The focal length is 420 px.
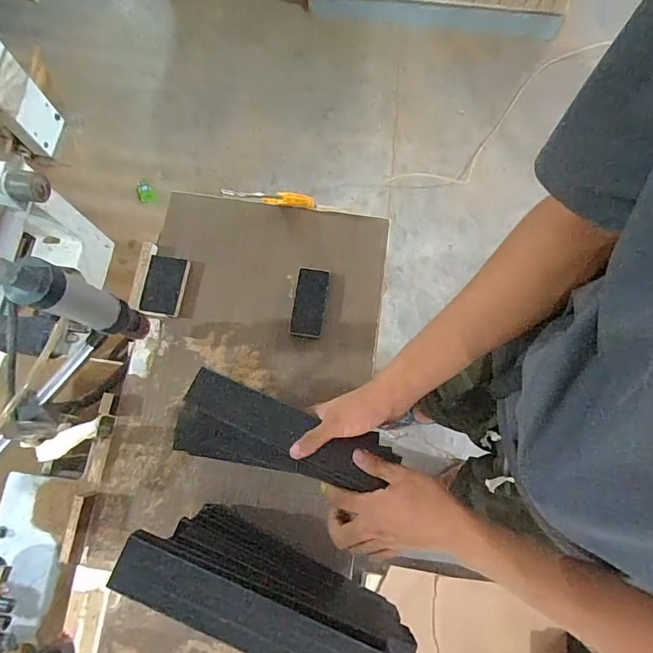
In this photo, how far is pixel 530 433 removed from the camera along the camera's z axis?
1.202ft

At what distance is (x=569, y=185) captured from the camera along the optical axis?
0.347 m

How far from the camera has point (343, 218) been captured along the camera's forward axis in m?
0.723

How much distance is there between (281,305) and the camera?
0.670 meters

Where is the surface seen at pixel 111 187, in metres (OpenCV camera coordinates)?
(-0.831, -0.540, 1.630)

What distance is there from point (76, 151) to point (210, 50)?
2.115 feet

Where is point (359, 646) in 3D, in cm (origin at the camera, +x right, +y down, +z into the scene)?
(3.2, 31.3, 41.2)

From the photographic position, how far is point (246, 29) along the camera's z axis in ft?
5.320

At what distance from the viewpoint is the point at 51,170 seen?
1542 mm

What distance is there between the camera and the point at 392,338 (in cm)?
150.4

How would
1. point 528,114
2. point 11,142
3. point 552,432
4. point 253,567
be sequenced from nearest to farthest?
point 552,432 < point 253,567 < point 11,142 < point 528,114

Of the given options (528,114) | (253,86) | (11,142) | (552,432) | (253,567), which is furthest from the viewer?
(528,114)

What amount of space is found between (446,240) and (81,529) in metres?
1.465

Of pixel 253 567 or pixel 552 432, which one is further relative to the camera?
pixel 253 567

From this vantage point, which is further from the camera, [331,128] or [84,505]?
[331,128]

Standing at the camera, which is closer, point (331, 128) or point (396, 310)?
point (396, 310)

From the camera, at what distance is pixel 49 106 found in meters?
1.487

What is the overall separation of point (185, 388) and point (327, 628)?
1.252 ft

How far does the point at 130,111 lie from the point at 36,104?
323mm

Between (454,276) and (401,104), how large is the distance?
2.741ft

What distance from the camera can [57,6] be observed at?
1.555 m

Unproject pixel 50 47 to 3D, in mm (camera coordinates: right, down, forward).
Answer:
(-1048, -1059, 1596)

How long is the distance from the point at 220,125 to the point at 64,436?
150.4cm
